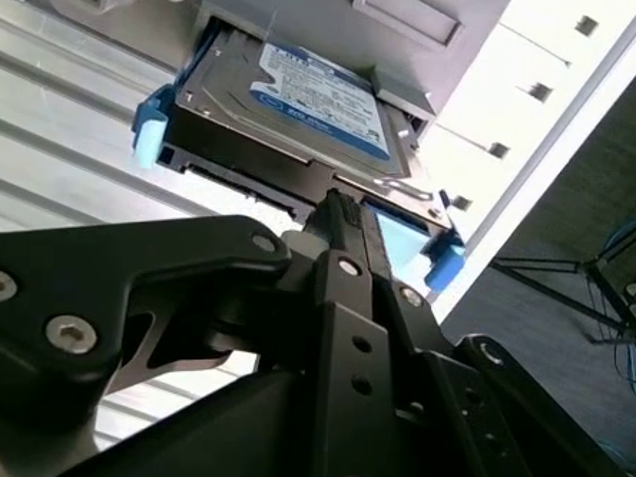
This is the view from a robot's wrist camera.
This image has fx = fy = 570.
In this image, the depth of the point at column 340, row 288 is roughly 4 inches.
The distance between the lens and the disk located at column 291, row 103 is 9 inches.
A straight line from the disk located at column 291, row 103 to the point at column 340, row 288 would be 5 inches long.
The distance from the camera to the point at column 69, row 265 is 3 inches.
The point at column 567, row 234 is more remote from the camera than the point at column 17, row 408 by 49 inches.
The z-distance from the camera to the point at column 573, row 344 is 59 inches.
